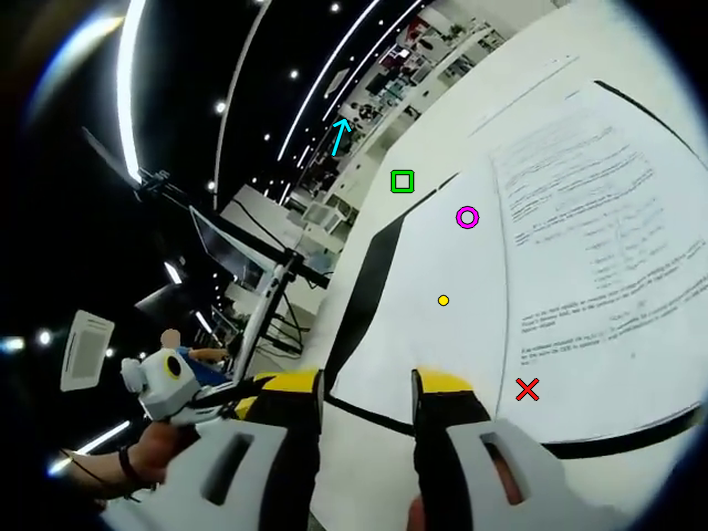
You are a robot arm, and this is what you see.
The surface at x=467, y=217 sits 9 inches from the camera.
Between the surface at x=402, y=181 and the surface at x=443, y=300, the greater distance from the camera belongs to the surface at x=402, y=181.
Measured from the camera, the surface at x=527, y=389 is 3 inches away.
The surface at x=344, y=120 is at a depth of 188 inches.
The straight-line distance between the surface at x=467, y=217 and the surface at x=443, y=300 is 4 inches.
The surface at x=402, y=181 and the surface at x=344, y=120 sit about 216 inches from each other.
